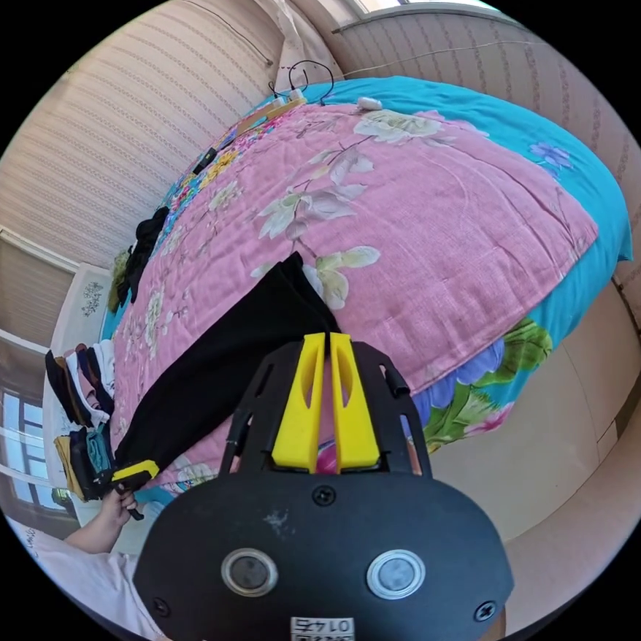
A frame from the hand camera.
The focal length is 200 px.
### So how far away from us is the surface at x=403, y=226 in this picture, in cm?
16.1 cm

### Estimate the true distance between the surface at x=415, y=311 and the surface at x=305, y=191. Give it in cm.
22.1 cm

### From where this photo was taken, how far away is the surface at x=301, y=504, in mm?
38 mm

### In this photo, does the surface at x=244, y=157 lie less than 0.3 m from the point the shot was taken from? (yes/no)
no

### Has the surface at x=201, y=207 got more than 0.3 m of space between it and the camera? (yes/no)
yes

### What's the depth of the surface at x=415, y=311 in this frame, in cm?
13.5 cm

